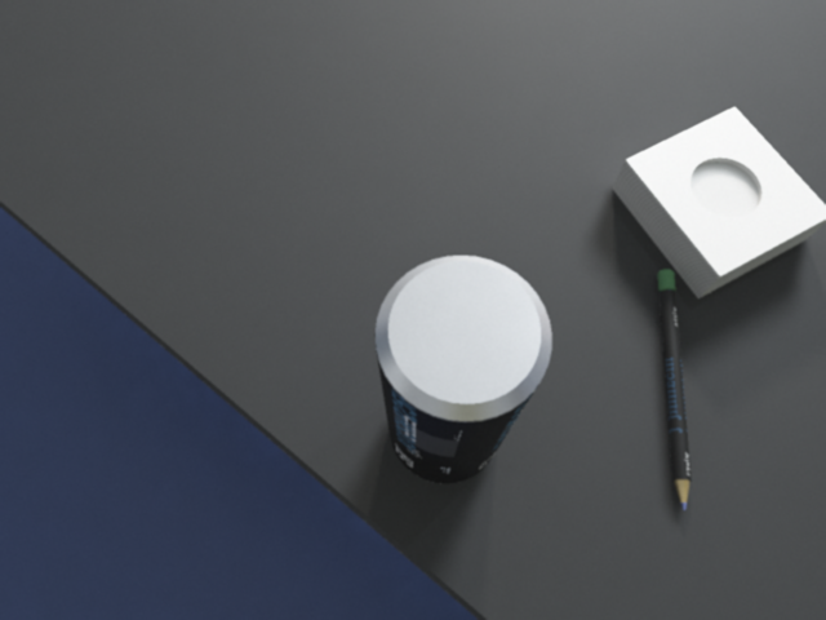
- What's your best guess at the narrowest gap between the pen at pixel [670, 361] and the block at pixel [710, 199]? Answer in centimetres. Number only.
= 0.5
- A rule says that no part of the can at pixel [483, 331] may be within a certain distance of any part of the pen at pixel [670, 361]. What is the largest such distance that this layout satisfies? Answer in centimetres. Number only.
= 8.1
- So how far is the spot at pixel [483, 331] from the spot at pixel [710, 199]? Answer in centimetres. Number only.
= 21.1
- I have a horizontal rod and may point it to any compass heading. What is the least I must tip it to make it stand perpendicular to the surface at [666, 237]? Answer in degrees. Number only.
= 0
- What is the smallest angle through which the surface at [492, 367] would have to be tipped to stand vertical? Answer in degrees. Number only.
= 90
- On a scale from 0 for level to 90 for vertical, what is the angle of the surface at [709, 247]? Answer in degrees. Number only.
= 0
